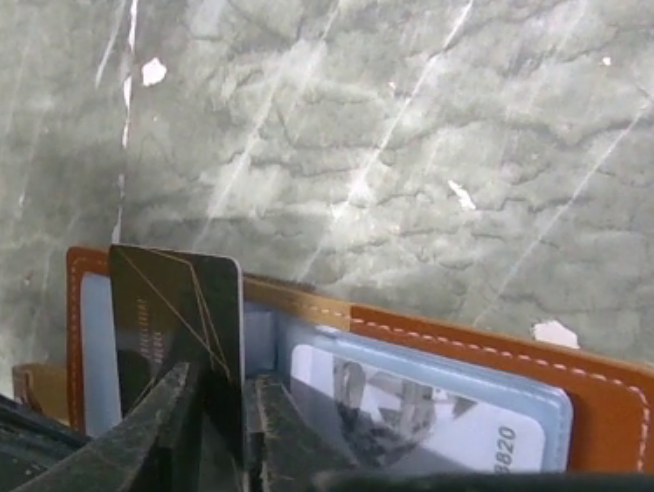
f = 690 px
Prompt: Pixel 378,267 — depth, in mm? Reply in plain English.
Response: The estimated depth of pixel 378,267 from the camera is 140 mm.

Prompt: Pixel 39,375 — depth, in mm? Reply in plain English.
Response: The estimated depth of pixel 39,375 from the camera is 203 mm.

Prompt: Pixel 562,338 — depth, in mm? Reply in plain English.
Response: The estimated depth of pixel 562,338 from the camera is 121 mm.

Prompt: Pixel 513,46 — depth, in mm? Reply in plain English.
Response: The estimated depth of pixel 513,46 from the camera is 121 mm.

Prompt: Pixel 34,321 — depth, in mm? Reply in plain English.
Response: The estimated depth of pixel 34,321 from the camera is 216 mm.

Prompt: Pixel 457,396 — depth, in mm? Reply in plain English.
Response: The estimated depth of pixel 457,396 from the camera is 126 mm.

